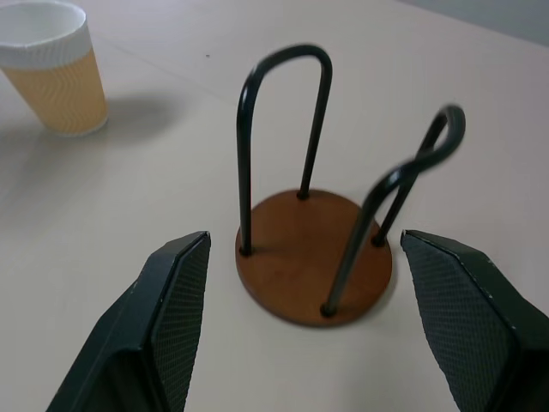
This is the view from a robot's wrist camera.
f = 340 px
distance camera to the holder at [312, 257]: 0.228 m
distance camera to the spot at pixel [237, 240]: 0.234 m
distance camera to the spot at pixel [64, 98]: 0.264 m
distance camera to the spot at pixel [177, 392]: 0.069 m
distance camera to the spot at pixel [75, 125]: 0.286 m
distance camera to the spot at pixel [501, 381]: 0.061 m
